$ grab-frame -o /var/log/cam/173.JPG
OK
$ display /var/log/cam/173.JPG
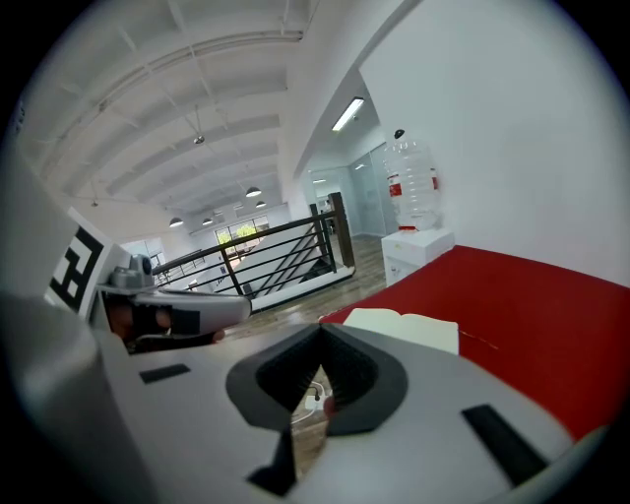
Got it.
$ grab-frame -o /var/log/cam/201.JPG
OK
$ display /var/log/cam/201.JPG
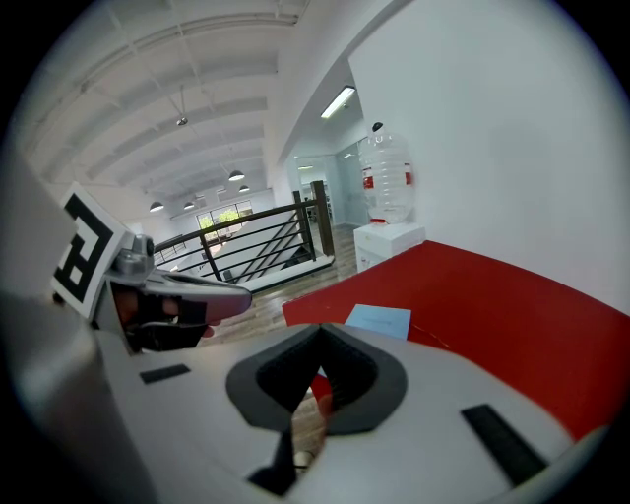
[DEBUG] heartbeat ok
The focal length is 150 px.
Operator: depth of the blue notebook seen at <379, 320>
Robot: 0.33 m
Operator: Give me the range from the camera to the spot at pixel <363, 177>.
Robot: 0.70 m
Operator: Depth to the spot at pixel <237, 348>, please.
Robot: 0.06 m
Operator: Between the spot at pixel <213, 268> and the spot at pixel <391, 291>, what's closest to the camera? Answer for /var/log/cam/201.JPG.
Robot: the spot at pixel <391, 291>
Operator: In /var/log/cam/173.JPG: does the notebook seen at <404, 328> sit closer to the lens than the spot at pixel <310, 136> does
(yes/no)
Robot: yes
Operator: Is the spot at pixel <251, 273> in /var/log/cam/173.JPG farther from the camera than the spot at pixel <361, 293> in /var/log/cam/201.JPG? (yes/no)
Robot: yes
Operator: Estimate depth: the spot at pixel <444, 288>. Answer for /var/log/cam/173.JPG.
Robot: 0.39 m
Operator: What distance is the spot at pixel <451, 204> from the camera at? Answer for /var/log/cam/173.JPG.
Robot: 0.59 m
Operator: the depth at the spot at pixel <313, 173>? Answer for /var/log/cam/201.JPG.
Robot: 4.58 m
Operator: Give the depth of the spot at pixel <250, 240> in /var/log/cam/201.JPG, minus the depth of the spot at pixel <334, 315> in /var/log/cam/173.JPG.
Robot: 1.91 m
